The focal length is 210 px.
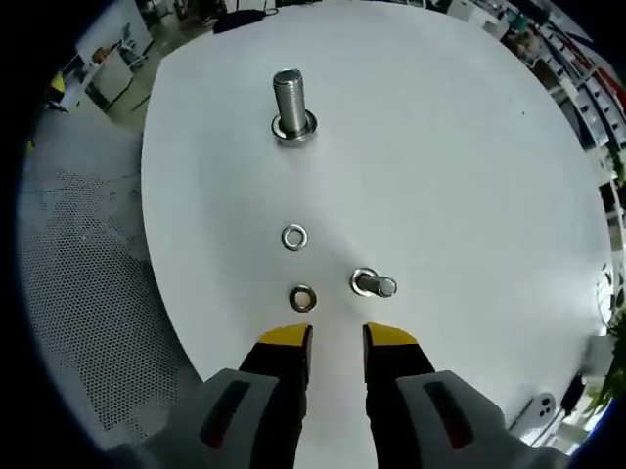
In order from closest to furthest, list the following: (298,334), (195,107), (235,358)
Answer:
1. (298,334)
2. (235,358)
3. (195,107)

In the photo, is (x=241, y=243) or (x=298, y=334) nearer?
(x=298, y=334)

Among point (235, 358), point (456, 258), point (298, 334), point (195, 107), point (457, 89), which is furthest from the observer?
point (457, 89)

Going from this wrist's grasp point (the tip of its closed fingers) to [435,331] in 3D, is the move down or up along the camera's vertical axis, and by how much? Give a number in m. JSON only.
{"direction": "down", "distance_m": 0.023}

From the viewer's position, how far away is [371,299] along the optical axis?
0.142 m

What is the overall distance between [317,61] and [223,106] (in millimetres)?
126

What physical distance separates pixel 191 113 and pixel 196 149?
6.5 centimetres

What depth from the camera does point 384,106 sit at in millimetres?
176

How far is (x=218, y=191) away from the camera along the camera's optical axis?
15.2cm

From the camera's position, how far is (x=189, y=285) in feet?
0.451

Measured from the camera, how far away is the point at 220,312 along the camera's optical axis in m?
0.135

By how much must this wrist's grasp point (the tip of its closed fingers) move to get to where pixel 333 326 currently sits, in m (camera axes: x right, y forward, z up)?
(-0.008, 0.010, -0.010)

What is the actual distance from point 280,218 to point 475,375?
0.239m

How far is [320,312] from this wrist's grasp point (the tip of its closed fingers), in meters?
0.021

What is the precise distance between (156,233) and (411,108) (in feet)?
0.925

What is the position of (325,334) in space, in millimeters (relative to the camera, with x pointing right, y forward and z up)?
(-3, 136, -72)

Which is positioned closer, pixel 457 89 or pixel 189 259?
pixel 189 259

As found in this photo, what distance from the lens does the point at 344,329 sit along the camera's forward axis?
137 millimetres

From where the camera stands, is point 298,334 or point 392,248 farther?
point 392,248

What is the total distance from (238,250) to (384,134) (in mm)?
159

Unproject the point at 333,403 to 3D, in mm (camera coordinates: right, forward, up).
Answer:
(3, 125, -135)

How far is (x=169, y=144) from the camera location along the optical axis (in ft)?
0.528

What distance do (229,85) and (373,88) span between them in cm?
16.7

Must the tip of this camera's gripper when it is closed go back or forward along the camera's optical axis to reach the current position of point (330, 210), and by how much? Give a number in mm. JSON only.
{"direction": "forward", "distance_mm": 25}

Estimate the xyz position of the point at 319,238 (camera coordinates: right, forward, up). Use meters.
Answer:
(-0.007, 0.149, -0.003)

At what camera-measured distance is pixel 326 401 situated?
0.125 metres

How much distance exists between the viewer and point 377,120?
0.561 ft
